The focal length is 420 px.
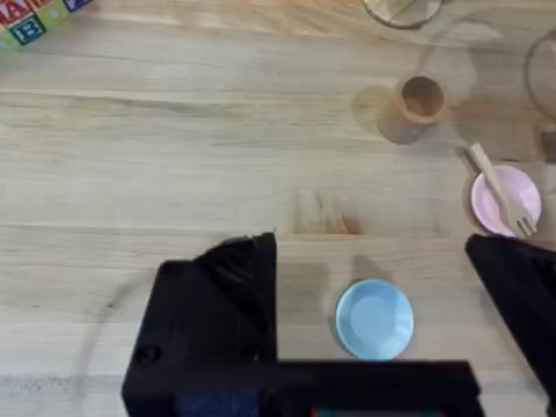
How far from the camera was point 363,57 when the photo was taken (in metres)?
0.486

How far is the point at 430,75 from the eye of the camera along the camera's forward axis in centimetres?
42.7

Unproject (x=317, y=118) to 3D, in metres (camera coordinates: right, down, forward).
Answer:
(0.044, -0.099, 0.465)

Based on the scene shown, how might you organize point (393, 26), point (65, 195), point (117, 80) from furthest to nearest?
point (393, 26), point (117, 80), point (65, 195)

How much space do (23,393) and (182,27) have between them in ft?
1.309

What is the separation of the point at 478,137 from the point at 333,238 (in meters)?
0.209

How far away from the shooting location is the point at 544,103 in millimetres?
500

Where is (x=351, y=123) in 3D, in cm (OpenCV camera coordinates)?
(8.1, -9.4, 46.8)

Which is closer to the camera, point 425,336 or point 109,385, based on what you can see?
point 109,385

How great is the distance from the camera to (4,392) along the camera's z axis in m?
0.378

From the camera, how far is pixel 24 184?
41.7cm

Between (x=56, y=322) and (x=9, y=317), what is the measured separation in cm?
4.2

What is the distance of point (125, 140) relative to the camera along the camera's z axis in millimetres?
437

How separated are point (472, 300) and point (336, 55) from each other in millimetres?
307

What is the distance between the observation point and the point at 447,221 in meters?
0.457

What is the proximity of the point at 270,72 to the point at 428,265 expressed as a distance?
0.270 m

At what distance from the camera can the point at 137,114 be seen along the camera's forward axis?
44.4cm

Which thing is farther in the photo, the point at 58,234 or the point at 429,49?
the point at 429,49

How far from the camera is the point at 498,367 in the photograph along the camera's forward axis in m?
0.431

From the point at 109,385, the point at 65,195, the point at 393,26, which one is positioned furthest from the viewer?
the point at 393,26

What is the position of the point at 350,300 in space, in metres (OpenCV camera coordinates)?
(0.072, 0.092, 0.422)

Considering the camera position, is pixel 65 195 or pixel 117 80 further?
pixel 117 80

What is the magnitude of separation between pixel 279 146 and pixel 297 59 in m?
0.105
